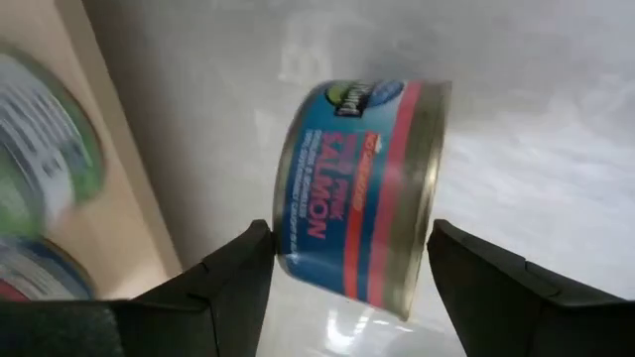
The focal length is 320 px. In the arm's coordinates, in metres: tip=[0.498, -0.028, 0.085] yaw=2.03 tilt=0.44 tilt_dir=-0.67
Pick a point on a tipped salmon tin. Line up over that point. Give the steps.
Tipped salmon tin: at (363, 193)
Where the gripper would land: (350, 237)
Error right in the image ≈ 0.007 m
Error up in the image ≈ 0.026 m
Image right, in the arm's axes = (cos(yaw), sin(yaw)) = (cos(2.03), sin(2.03)) = (-0.443, 0.896)
Image up, in the arm's axes = (-sin(yaw), cos(yaw)) = (-0.896, -0.443)
Move = error right × image right + error up × image up = 0.007 × (-0.443, 0.896) + 0.026 × (-0.896, -0.443) = (-0.026, -0.005) m
Goal = tip + move = (0.498, -0.028) + (-0.026, -0.005) = (0.472, -0.033) m
Length of the move = √((-0.026)² + (-0.005)²) = 0.026 m
Lined up to begin with (within 0.02 m)? 0.026 ≥ 0.02, so no
